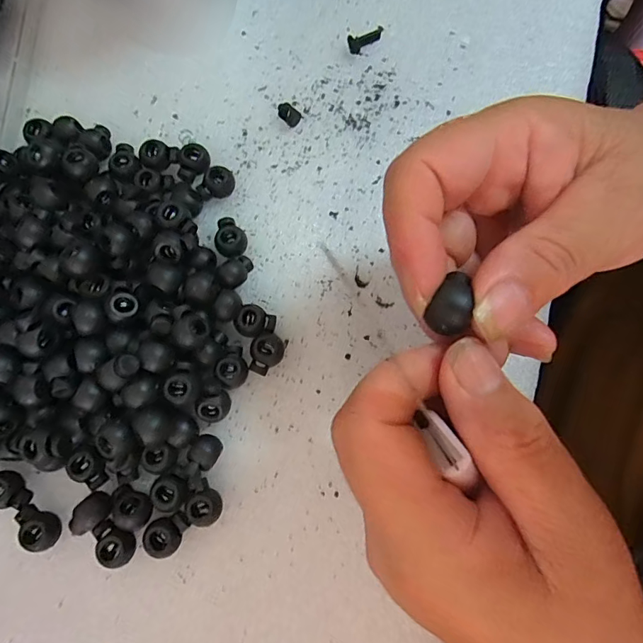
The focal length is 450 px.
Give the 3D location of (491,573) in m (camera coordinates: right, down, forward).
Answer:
(0.041, 0.060, 0.107)

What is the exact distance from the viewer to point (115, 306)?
7.67 inches

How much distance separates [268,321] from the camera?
21.2 cm

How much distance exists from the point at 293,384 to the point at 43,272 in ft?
0.41

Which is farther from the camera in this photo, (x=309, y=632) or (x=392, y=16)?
(x=392, y=16)

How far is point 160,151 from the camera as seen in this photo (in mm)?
230

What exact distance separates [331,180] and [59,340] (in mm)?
151

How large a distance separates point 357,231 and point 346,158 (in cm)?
4.2

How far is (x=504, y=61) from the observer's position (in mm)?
250

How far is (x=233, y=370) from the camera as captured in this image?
0.673ft

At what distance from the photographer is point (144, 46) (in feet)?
0.82

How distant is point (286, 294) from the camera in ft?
0.73

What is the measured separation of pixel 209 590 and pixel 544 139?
0.22m

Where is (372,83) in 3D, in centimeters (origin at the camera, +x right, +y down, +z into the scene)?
(2.9, -13.3, 24.9)

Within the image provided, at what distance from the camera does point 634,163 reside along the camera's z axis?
13.2 centimetres

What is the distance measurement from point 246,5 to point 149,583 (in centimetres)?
30.6

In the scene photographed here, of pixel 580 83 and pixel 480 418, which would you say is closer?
pixel 480 418

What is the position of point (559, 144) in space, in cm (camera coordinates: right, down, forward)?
(7.0, -5.2, 13.2)

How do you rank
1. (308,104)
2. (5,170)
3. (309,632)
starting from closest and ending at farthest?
(309,632) → (5,170) → (308,104)

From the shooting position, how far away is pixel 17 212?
0.684ft

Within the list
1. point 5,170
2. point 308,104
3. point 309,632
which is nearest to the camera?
point 309,632

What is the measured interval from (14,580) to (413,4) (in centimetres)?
35.8

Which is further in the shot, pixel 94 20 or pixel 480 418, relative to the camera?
pixel 94 20
